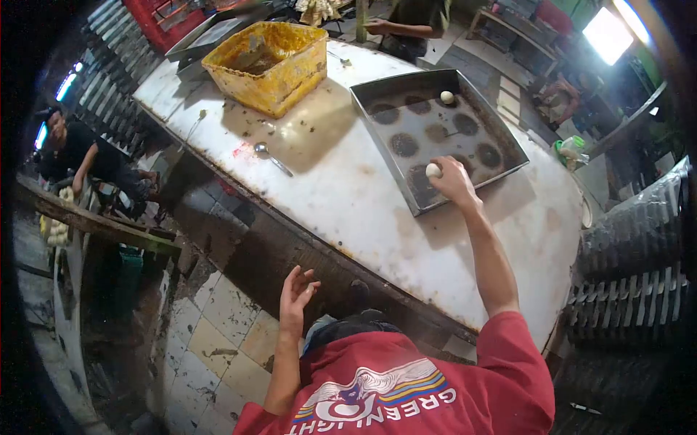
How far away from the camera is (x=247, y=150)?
0.577m

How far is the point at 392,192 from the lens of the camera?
54.5cm

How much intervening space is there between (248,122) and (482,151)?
740mm

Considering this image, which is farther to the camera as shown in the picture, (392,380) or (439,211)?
(439,211)

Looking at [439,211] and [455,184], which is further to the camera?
[439,211]

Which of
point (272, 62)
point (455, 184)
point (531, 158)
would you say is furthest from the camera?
point (272, 62)

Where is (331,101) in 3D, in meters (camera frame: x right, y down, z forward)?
(-0.070, -0.384, 0.629)

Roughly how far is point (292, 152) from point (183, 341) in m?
1.906

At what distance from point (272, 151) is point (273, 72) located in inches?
8.82

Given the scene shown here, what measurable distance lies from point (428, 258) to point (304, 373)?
396mm

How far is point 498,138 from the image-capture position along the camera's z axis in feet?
1.892

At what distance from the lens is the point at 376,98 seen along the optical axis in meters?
0.617

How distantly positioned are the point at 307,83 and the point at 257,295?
4.345 feet

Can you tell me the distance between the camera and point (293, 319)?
14.69 inches

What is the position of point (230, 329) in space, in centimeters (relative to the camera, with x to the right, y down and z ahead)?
(-91.5, 78.9, 132.1)

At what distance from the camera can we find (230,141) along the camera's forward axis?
587 mm

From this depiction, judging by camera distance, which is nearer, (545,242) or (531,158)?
(545,242)

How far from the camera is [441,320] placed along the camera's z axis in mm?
488

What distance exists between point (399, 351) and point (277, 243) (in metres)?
1.199

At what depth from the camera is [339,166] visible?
567mm

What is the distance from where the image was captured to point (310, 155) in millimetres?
575

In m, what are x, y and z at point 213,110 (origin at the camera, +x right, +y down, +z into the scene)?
(-0.514, -0.412, 0.621)

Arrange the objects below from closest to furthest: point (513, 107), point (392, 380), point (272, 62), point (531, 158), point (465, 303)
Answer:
point (392, 380) → point (465, 303) → point (531, 158) → point (272, 62) → point (513, 107)
